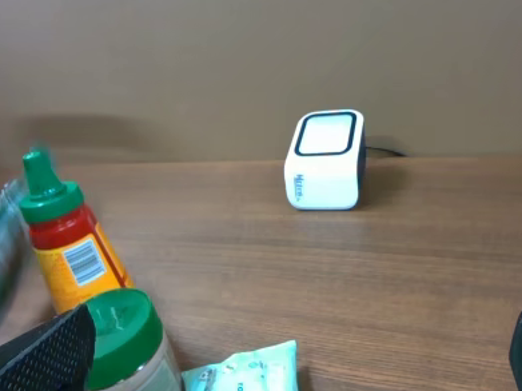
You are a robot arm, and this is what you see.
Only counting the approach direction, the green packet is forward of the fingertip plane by 0.120 meters.
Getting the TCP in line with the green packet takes 0.035 meters left and 0.164 meters down.
